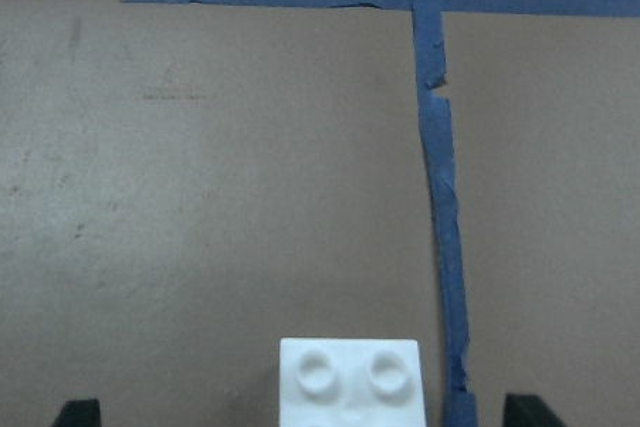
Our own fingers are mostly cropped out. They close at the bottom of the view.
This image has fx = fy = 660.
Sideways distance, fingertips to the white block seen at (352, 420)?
1.1 cm right.

